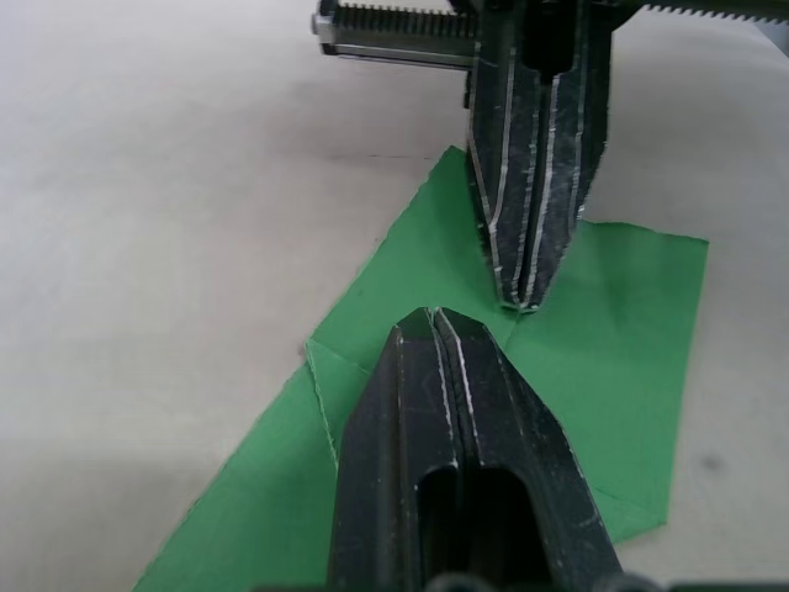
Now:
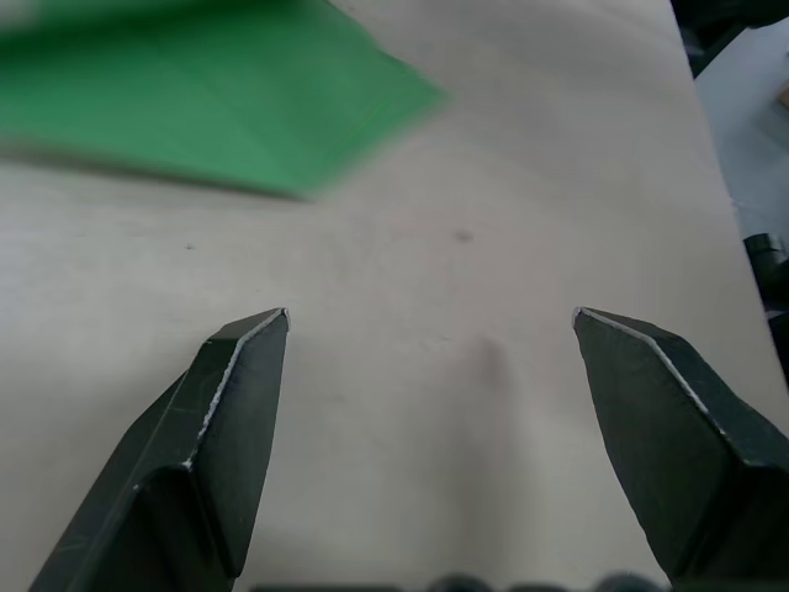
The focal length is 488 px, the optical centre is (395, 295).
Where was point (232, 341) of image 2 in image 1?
on the gripper
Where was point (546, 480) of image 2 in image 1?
out of view
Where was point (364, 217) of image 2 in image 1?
hidden
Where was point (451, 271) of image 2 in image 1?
[701, 515]
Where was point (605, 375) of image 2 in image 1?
on the gripper
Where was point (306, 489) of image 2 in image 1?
out of view
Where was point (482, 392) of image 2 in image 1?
out of view
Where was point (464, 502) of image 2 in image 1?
out of view
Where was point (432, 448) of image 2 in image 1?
out of view
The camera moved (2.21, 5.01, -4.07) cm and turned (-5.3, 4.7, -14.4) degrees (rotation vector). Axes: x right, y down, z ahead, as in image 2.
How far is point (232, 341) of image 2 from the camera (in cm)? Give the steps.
Same point in image 1: it moves with the camera, so can't triangulate
Depth by eye ~ 7.4 cm
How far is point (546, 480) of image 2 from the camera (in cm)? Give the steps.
Same point in image 1: out of view, so can't triangulate
Depth by eye ~ 11.0 cm
